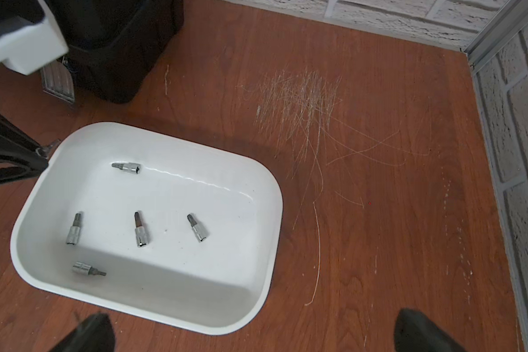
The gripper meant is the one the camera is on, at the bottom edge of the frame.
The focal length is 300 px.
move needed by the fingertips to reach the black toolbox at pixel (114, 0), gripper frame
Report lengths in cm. 15.0 cm to the left, 8.6 cm up, 28.6 cm forward
